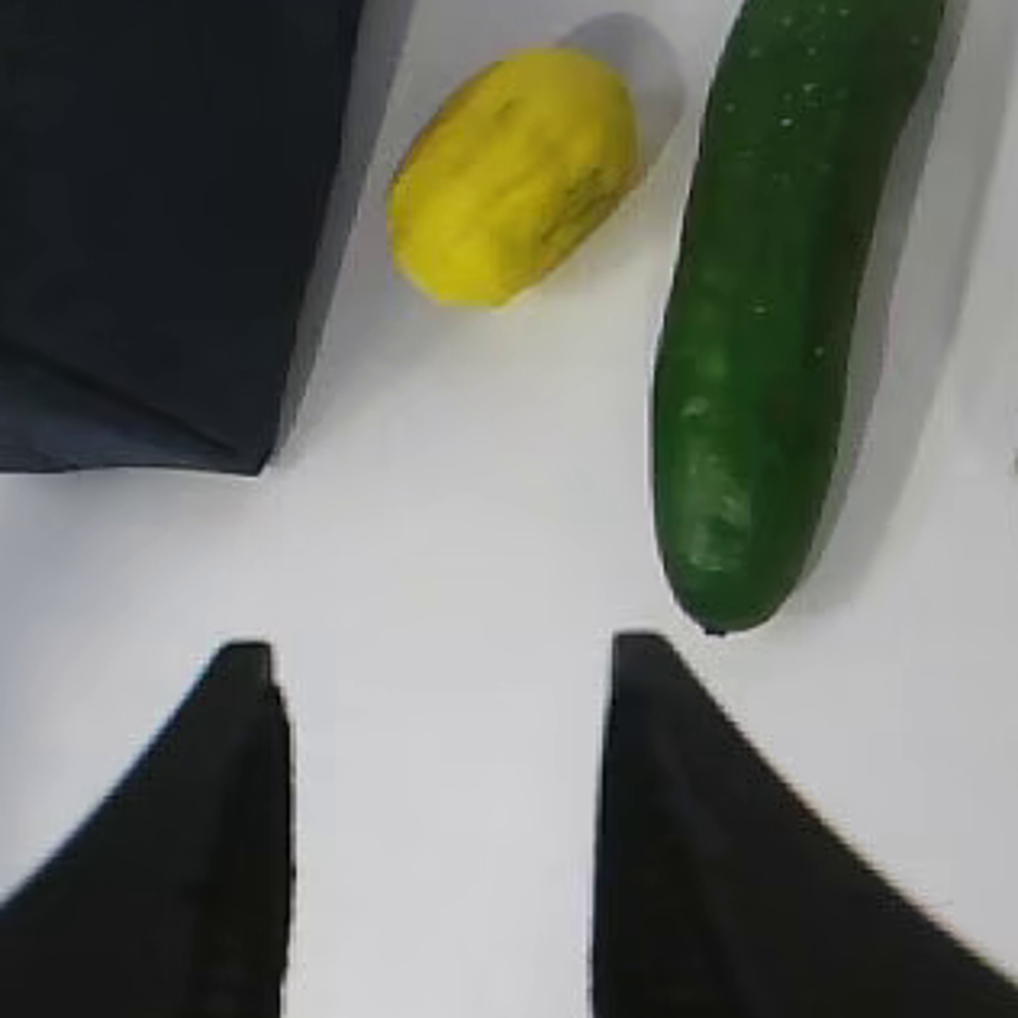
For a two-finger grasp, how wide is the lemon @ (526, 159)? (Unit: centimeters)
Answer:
4.7 cm, roughly.
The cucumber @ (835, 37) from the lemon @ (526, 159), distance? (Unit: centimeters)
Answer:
About 7.4 cm, straight-line.
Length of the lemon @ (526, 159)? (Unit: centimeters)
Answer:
It's about 6.8 cm long.
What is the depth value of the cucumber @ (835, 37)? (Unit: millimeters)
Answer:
The depth is 331 mm.
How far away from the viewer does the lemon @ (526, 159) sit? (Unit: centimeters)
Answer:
Its depth is about 36.5 cm.
